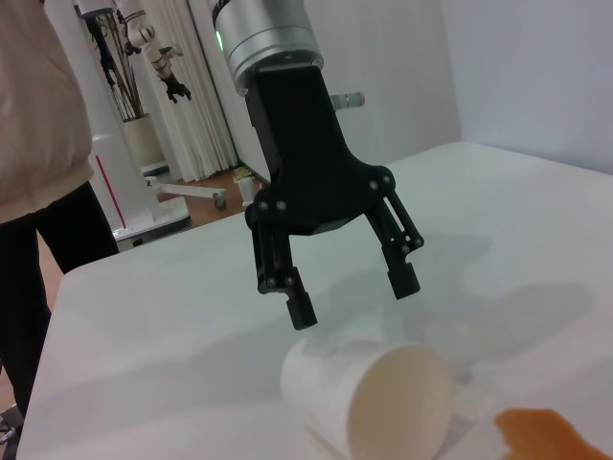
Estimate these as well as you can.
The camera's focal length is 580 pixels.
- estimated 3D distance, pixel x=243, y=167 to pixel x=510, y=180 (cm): 435.7
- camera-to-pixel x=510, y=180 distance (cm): 69.1
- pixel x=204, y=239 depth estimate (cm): 74.7
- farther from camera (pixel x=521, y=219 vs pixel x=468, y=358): pixel x=521, y=219
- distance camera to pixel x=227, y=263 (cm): 65.5
